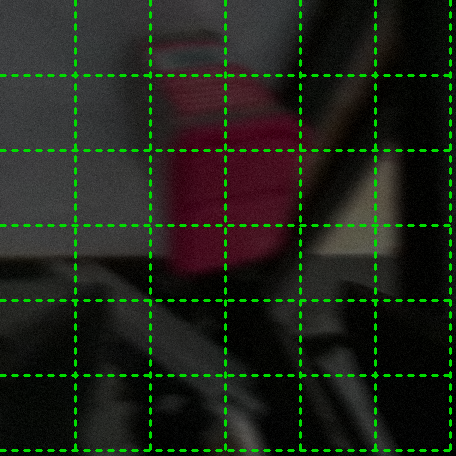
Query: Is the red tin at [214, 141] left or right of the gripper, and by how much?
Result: 0.2 centimeters to the left
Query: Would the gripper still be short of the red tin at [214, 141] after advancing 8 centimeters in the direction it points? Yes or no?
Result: no
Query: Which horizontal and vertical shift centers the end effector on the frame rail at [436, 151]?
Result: 8.1 centimeters to the right / 3.0 centimeters up
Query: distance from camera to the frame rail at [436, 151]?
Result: roughly 15.1 centimeters
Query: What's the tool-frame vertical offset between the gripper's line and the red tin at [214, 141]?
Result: 3.6 centimeters up
